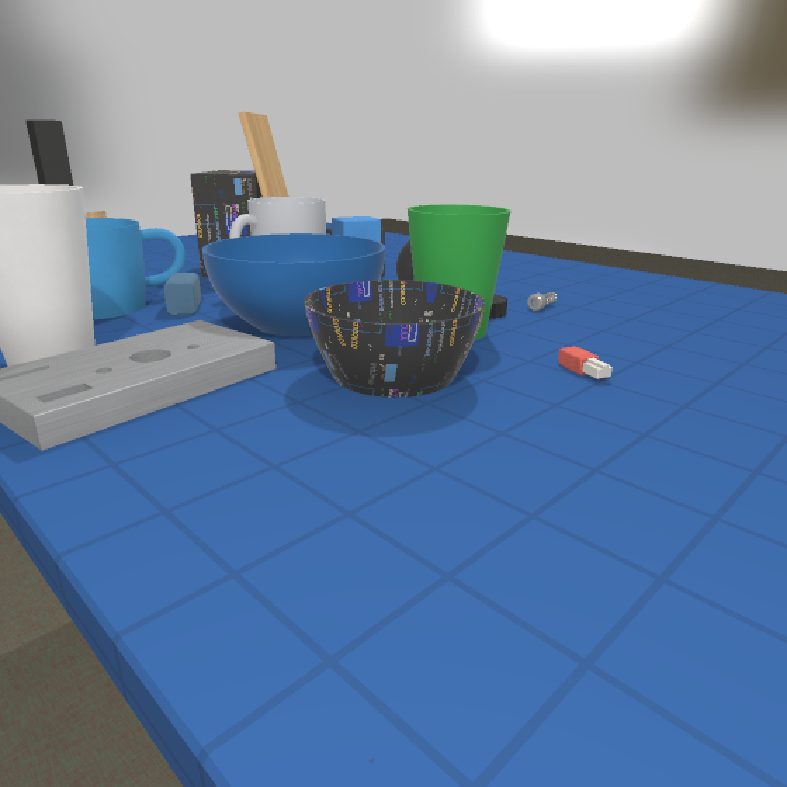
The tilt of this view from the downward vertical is 67°.
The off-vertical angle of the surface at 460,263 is 7°.
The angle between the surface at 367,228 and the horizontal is 88°.
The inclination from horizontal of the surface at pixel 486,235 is 83°.
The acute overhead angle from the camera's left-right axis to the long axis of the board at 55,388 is 52°.
